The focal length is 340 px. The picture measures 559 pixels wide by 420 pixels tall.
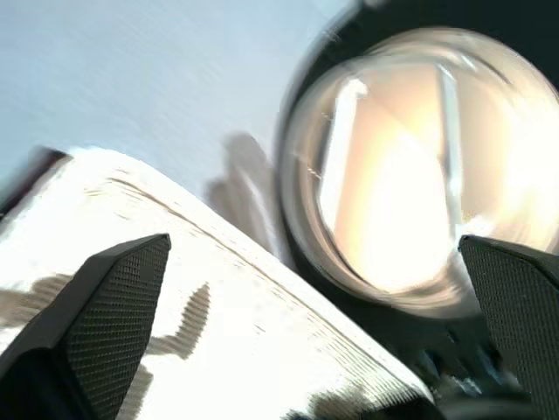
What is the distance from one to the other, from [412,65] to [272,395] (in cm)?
35.2

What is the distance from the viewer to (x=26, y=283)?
21.1 centimetres

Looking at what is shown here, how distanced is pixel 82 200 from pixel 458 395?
0.436m

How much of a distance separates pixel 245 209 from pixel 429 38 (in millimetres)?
527

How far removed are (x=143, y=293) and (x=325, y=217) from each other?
0.281 m

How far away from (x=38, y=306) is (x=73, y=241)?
0.047 m

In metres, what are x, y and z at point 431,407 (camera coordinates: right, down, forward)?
(0.184, 0.231, 0.403)

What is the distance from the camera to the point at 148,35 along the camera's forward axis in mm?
792

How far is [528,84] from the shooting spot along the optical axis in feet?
0.924

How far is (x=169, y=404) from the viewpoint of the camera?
0.269m

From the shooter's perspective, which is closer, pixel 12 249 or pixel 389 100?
pixel 12 249

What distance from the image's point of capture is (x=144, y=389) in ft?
0.854

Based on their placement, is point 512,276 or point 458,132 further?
point 458,132

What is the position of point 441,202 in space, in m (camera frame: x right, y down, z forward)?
(0.154, -0.010, 0.320)

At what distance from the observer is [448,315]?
0.358m

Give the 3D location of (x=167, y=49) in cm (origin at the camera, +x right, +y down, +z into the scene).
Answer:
(-26.3, -39.1, 80.8)

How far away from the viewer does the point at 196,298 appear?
30.3cm

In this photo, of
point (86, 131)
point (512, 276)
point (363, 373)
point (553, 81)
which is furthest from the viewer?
point (86, 131)

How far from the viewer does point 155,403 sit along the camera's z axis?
0.263 m

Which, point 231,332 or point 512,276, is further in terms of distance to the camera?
point 231,332

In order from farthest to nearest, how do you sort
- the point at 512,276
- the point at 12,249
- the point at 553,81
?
the point at 553,81 → the point at 12,249 → the point at 512,276

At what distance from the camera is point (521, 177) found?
0.942 feet

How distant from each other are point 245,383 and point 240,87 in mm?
761
